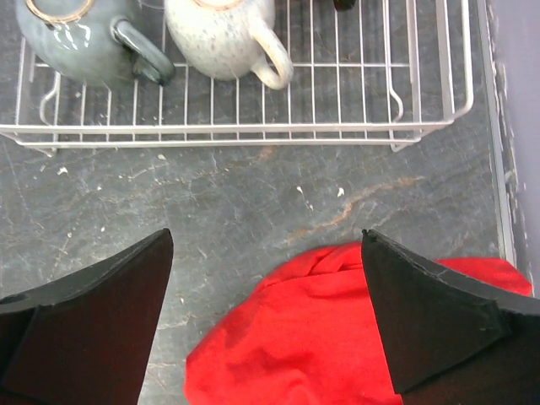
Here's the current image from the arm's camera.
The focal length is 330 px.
Input: Which way, and how far, should the hand shift sideways to be centered on the rack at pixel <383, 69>? Answer in a sentence.
Output: Seen from the wrist camera, the rack is offset from the fingertips by 5.5 inches to the right.
Input: I'm aiming for the cream mug at pixel <225, 38>: left or right from here? Answer in a sentence.
Output: The cream mug at pixel <225, 38> lies to the gripper's left.
Input: What's the forward offset of the rack from the fingertips along the tool axis? Answer in a sentence.
Output: The approach depth from the fingertips to the rack is about 11.6 inches.
Input: how much further does the gripper need to advance to be level with the cream mug at pixel <225, 38>
Answer in a sentence.
Output: The along-axis distance from the fingertips to the cream mug at pixel <225, 38> works out to 7.4 inches.
